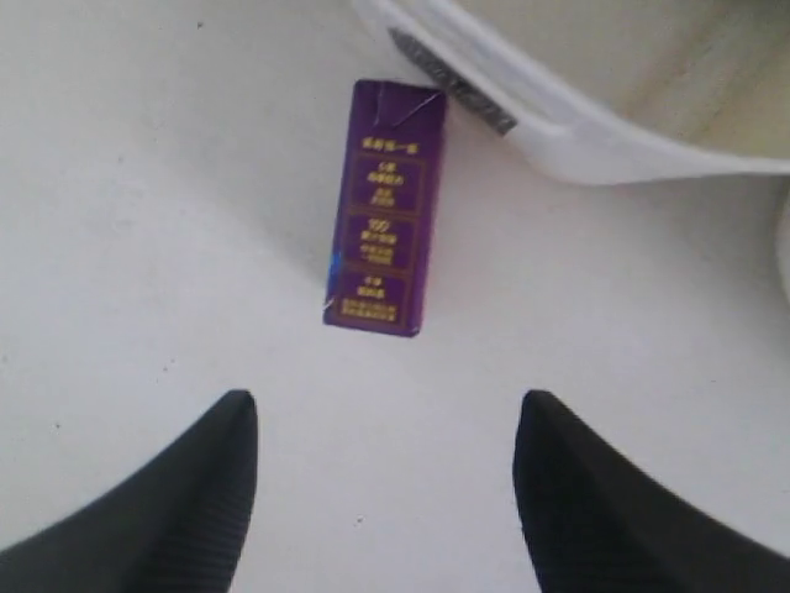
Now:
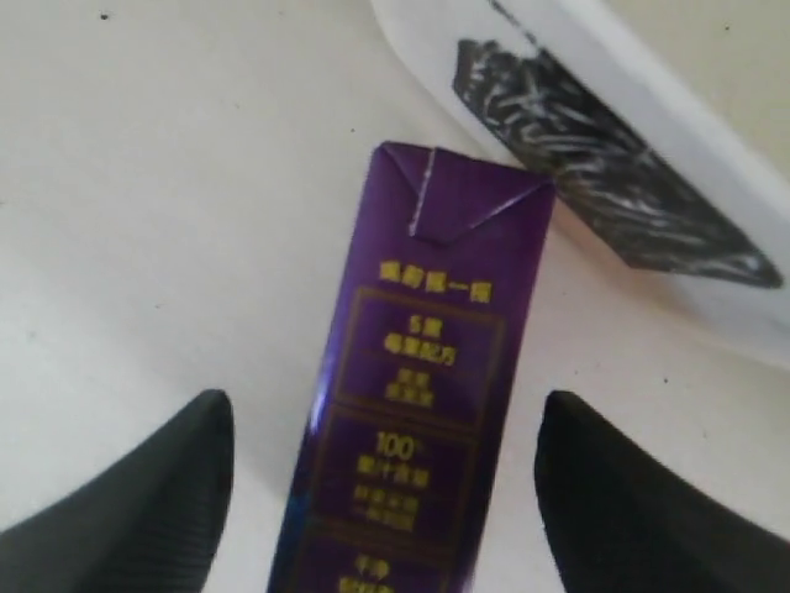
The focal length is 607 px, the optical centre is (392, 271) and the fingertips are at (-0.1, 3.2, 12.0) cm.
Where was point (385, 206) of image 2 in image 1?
[362, 111]
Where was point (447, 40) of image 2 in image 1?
[383, 27]
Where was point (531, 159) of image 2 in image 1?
[440, 83]
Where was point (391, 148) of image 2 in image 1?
[362, 82]
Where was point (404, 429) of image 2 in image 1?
[382, 217]
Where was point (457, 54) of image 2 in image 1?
[389, 34]
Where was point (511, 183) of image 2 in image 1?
[422, 95]
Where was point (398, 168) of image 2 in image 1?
[367, 92]
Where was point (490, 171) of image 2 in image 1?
[410, 90]
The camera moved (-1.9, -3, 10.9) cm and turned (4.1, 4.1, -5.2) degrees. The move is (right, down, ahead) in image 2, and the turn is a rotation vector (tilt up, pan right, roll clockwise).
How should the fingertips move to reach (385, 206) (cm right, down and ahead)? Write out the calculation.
Same point in image 1: (362, 111)
Lens distortion: small
With the camera's turn undone = (362, 111) rotated by (-4.1, -4.1, 5.2) degrees = (332, 152)
Shift in y = 152 − 206 = -54 px
Pixels from centre = 152 − 271 = -119 px
Depth = (focal length × move down − pixels from centre × move ahead) ÷ shift = (607 × (-3) − (-119) × 10.9) ÷ (-54) = (-1821 − (-1297.1)) ÷ (-54) = -523.9 ÷ (-54) = 9.7 cm
Right of the camera = (x − centre x) × depth ÷ focal length = (385 − 392) × 9.7 ÷ 607 = -0.1 cm
Down from the camera = (y − centre y) × depth ÷ focal length = (206 − 271) × 9.7 ÷ 607 = -1.0 cm
From the fingertips = (right, down, depth) − fingertips = (-0.1, -1.0, 9.7) − (-0.1, 3.2, 12.0) = (0.0, -4.2, -2.3) cm
Between the fingers? no
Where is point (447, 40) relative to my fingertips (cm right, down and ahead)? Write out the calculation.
Same point in image 1: (383, 27)
Lens distortion: small
With the camera's turn undone = (383, 27) rotated by (-4.1, -4.1, 5.2) degrees = (360, 74)
Shift in x = 360 − 447 = -87 px
Pixels from centre = 360 − 392 = -32 px
Depth = (focal length × move right − pixels from centre × move ahead) ÷ shift = (607 × (-1.9) − (-32) × 10.9) ÷ (-87) = (-1153.3 − (-348.8)) ÷ (-87) = -804.5 ÷ (-87) = 9.2 cm
Right of the camera = (x − centre x) × depth ÷ focal length = (447 − 392) × 9.2 ÷ 607 = 0.8 cm
Down from the camera = (y − centre y) × depth ÷ focal length = (40 − 271) × 9.2 ÷ 607 = -3.5 cm
From the fingertips = (right, down, depth) − fingertips = (0.8, -3.5, 9.2) − (-0.1, 3.2, 12.0) = (0.9, -6.7, -2.8) cm
Between the fingers? no
